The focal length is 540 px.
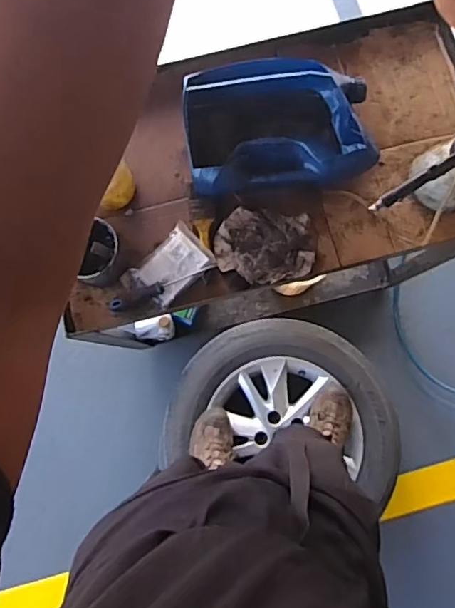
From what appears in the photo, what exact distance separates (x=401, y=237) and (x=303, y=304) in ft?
2.503

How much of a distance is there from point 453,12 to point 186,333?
1.378m

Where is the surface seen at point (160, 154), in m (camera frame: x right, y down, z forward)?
(-0.126, -0.283, 0.990)

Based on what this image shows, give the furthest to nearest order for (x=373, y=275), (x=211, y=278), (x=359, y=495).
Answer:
1. (x=373, y=275)
2. (x=211, y=278)
3. (x=359, y=495)

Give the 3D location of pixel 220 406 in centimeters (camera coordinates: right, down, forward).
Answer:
(-2.2, 27.6, 154.0)

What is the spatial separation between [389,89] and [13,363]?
0.981m

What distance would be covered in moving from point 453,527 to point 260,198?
47.11 inches

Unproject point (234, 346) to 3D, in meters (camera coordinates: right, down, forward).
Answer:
(0.019, 0.113, 1.560)

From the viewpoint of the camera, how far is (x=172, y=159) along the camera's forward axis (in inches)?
38.97

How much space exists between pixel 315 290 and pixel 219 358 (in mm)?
386

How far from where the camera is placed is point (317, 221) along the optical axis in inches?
38.14

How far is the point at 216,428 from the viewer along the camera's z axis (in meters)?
1.493

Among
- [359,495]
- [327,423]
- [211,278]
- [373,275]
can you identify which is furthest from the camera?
[373,275]

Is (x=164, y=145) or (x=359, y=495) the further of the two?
(x=164, y=145)

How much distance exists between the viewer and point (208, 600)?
0.364 meters

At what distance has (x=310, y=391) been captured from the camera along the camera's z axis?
1552 millimetres

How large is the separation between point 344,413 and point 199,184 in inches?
33.87

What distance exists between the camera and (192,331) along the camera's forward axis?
1.682 m

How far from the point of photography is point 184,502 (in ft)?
2.052

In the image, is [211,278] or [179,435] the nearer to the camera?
[211,278]

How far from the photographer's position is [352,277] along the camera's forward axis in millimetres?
1704

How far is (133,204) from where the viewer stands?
3.195 feet

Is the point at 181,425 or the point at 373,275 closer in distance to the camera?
the point at 181,425
